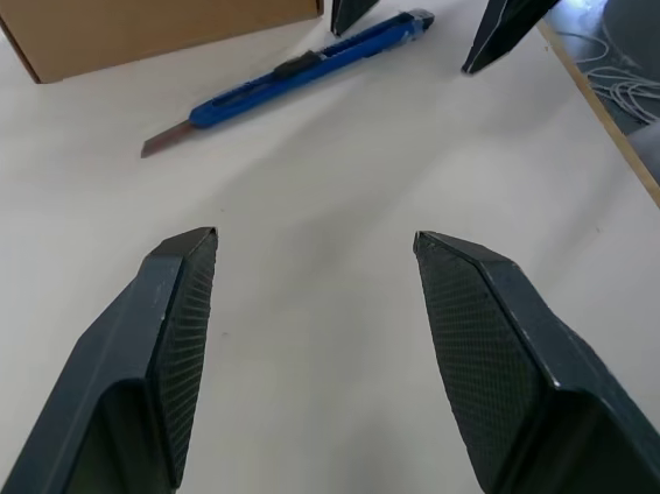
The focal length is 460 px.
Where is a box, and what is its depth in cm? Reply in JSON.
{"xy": [83, 4], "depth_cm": 21.7}
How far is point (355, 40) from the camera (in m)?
0.21
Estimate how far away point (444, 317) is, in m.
0.09
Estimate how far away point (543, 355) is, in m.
0.06
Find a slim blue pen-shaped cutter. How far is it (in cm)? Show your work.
Location: (295, 73)
Edge pixels: (157, 135), (431, 14)
Span in the image = sqrt((431 - 157)^2 + (135 - 14)^2) = 300 px
Real span ≈ 14.3 cm
Distance = focal length * real span / span in the image = 460 * 14.3 / 300 = 21.9 cm
